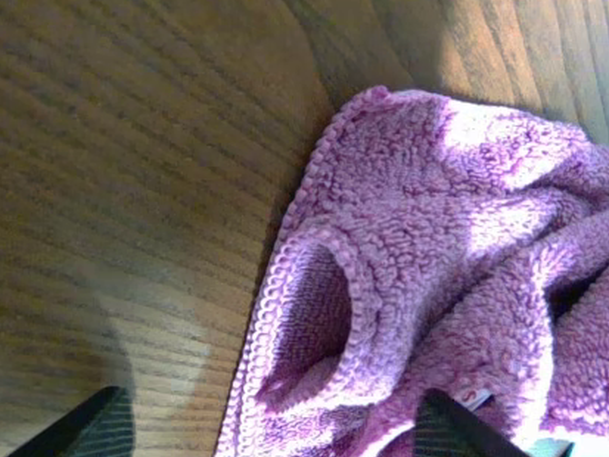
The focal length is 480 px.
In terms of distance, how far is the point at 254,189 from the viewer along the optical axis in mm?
96

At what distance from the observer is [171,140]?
8.0 cm

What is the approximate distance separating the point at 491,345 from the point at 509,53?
0.252 ft

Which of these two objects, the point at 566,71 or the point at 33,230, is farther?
the point at 566,71

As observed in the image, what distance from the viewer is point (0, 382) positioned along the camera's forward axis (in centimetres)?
7.8

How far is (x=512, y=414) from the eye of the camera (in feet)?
0.341

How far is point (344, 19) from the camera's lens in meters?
0.092

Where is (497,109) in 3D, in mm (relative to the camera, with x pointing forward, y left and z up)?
(129, -50, 31)

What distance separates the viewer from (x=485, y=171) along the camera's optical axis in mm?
126

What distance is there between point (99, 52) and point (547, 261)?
0.112 m

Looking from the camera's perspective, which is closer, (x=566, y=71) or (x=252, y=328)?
(x=252, y=328)

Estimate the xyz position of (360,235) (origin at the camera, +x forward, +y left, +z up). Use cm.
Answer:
(9.7, -1.1, -0.1)

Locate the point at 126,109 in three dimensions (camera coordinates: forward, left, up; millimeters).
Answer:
(73, 28, 18)

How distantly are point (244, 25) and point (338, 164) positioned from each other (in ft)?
0.112

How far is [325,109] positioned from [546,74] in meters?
0.087

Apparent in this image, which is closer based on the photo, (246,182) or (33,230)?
(33,230)

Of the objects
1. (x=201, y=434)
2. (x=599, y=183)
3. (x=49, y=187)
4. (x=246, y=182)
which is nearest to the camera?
(x=49, y=187)

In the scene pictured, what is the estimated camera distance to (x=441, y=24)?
11.0cm

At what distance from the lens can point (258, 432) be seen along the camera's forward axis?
0.374ft

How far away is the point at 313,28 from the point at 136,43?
3.4cm

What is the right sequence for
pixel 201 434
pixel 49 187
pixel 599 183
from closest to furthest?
1. pixel 49 187
2. pixel 201 434
3. pixel 599 183

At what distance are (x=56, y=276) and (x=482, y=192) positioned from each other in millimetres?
100

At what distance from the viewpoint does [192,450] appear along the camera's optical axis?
119mm
